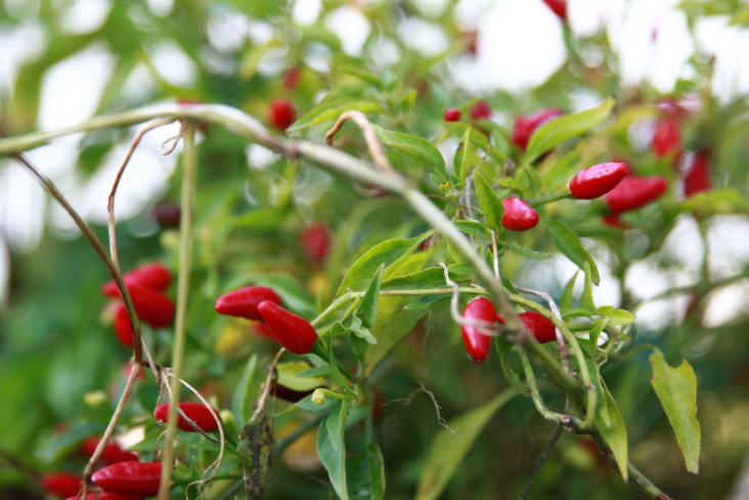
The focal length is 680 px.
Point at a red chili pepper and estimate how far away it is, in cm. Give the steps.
Position in the image: (130, 478)
Endpoints: (91, 478), (161, 478)
Size in pixels = 161 - 91 = 70 px
Real size ≈ 2.4 cm
Distance = focal length · real size / size in pixels = 680 · 2.4 / 70 = 23.3 cm
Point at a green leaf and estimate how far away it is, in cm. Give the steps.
Position in the image: (678, 405)
Endpoints: (656, 347), (698, 471)
Size in pixels = √((698 - 656)² + (471 - 347)²) = 131 px
Real size ≈ 4.5 cm
Distance = focal length · real size / size in pixels = 680 · 4.5 / 131 = 23.4 cm
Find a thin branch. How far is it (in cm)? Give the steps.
Position in the image: (119, 176)
Endpoints: (112, 260), (150, 120)
Size in pixels = √((150 - 112)² + (260 - 120)²) = 145 px
Real size ≈ 4.4 cm
Distance = focal length · real size / size in pixels = 680 · 4.4 / 145 = 20.6 cm
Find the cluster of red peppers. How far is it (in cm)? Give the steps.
Position in the image: (142, 299)
Endpoints: (120, 341), (161, 263)
Size in pixels = √((161 - 120)² + (341 - 263)²) = 88 px
Real size ≈ 4.2 cm
Distance = focal length · real size / size in pixels = 680 · 4.2 / 88 = 32.5 cm
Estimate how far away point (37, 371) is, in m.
0.43
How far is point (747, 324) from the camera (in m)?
0.41
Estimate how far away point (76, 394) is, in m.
0.39
